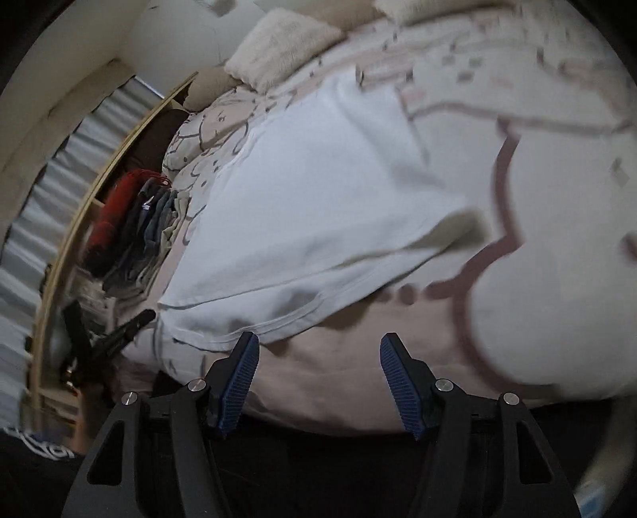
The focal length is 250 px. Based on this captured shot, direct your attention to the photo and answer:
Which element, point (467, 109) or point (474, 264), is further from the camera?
point (467, 109)

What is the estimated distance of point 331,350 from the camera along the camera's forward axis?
133 millimetres

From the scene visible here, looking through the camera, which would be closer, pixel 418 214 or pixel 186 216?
pixel 418 214

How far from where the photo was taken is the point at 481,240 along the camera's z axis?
0.116m

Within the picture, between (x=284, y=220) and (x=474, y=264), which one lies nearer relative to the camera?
(x=474, y=264)

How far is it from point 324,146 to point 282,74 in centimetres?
64.3

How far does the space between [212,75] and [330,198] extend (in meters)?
1.105

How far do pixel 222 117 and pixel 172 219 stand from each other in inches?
17.33

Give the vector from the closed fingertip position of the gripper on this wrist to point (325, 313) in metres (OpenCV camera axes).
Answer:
(0.001, -0.012, 0.017)

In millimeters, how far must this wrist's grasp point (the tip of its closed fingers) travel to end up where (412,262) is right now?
67

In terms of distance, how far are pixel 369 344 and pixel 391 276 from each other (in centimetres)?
4.0

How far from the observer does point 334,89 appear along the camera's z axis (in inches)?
14.96

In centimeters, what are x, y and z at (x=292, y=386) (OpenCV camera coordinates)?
(-1.7, 6.8, 13.7)

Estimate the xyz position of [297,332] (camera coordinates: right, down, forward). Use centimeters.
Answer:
(-1.4, 3.7, 15.1)

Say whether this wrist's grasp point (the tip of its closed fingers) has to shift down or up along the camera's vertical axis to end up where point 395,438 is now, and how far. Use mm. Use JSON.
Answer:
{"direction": "down", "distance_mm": 49}

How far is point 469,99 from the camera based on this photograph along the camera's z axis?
0.187 metres

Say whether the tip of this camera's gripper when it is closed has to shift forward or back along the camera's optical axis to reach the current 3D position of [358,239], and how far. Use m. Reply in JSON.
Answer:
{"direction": "forward", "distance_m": 0.032}

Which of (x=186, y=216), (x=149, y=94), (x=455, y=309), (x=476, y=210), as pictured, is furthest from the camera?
(x=149, y=94)

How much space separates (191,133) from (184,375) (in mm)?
840

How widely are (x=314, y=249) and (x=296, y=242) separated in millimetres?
20

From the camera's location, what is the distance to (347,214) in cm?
18.4

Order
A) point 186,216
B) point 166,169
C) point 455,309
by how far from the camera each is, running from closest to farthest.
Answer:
1. point 455,309
2. point 186,216
3. point 166,169

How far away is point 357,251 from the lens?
6.19 inches

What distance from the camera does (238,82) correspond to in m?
0.774

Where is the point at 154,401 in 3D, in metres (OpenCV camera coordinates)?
(-0.059, 0.045, 0.063)

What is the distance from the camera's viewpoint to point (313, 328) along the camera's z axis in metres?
0.146

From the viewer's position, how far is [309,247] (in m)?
0.182
